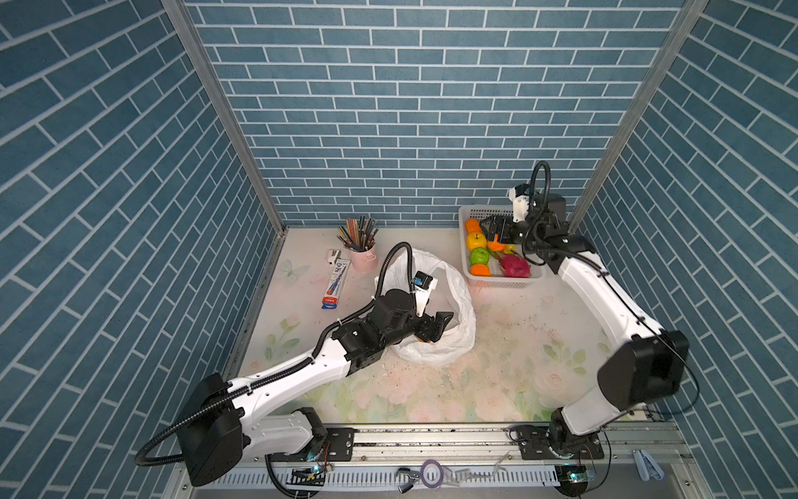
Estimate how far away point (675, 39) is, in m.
0.754
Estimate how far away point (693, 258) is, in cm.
72.8
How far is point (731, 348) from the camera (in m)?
0.641
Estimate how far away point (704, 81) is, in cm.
69.8
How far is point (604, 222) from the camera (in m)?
1.067
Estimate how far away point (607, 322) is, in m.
0.493
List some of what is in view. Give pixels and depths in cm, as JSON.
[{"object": "pink dragon fruit", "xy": [513, 265], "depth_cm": 102.2}, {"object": "green fruit", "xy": [479, 255], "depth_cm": 106.1}, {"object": "coloured pencils bundle", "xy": [353, 233], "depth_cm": 103.0}]
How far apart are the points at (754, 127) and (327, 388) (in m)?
1.123
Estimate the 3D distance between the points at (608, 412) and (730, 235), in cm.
47.2
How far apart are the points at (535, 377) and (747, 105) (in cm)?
76.5
